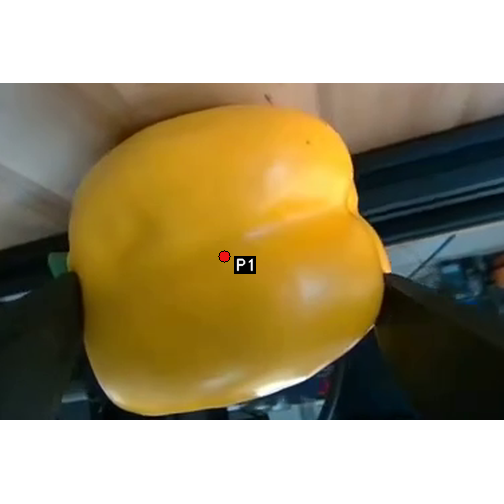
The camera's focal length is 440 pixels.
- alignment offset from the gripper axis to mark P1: left: 0.5 cm / up: 1.9 cm
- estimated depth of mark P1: 8.7 cm
